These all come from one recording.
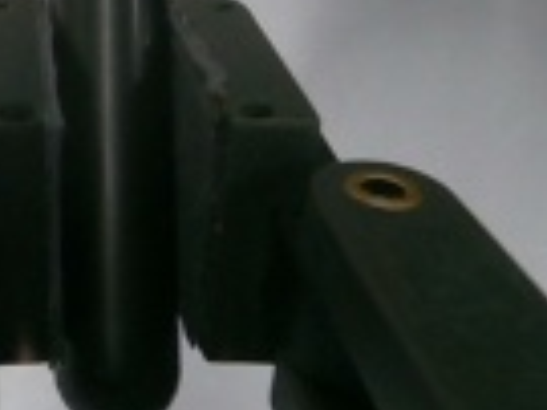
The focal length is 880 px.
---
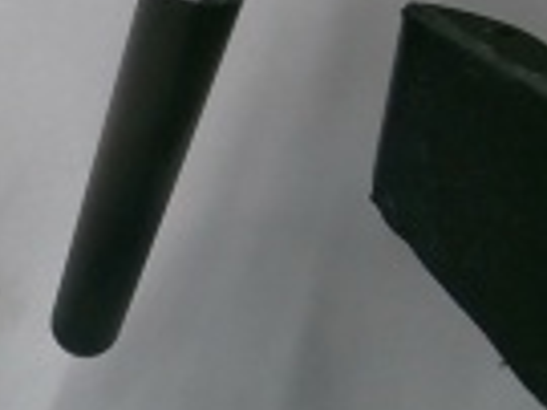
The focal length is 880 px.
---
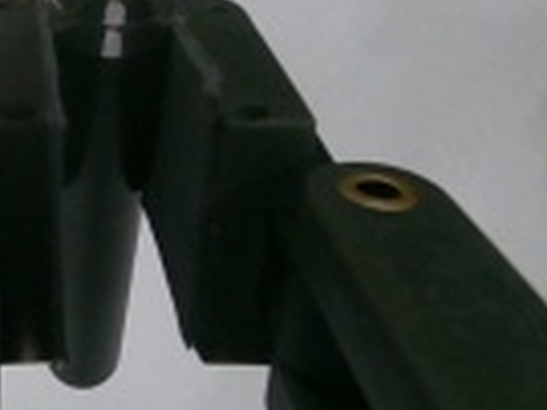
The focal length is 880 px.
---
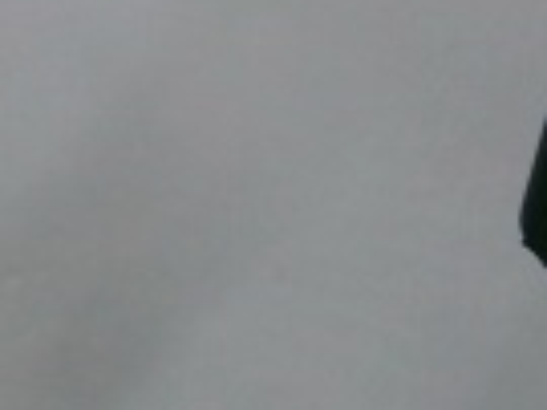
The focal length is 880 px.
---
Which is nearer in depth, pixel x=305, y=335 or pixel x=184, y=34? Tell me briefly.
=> Of the two, pixel x=305, y=335 and pixel x=184, y=34, the one nearest the camera is pixel x=305, y=335.
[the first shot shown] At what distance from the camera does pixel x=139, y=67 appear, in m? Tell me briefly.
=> Relative to the camera, pixel x=139, y=67 sits at a depth of 0.104 meters.
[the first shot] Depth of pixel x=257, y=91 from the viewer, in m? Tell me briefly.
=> The estimated depth of pixel x=257, y=91 from the camera is 0.094 meters.
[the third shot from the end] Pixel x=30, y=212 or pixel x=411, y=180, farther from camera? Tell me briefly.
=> For pixel x=30, y=212 versus pixel x=411, y=180, the deeper object is pixel x=30, y=212.
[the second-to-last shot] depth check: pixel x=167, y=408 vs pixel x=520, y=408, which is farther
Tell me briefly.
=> For pixel x=167, y=408 versus pixel x=520, y=408, the deeper object is pixel x=167, y=408.
